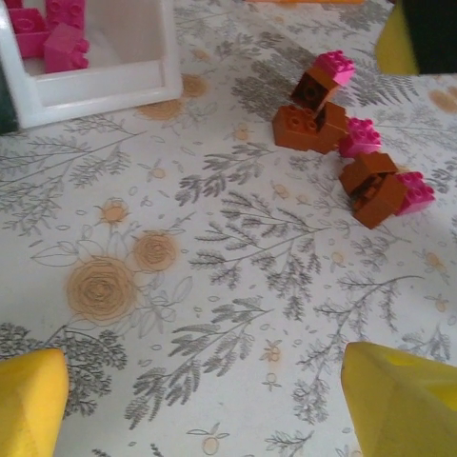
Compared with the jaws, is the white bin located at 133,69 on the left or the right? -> left
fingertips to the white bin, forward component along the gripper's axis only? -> approx. 214mm
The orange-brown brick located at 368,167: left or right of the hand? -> right
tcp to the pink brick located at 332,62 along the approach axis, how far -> approx. 352mm
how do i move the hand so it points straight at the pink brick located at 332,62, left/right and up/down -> right by 138mm; up by 61mm
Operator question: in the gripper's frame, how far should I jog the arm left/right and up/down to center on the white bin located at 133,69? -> left by 48mm; up by 60mm
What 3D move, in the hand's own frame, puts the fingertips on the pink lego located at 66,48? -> left by 98mm; up by 73mm; forward by 229mm
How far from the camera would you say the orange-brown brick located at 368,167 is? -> approx. 296mm
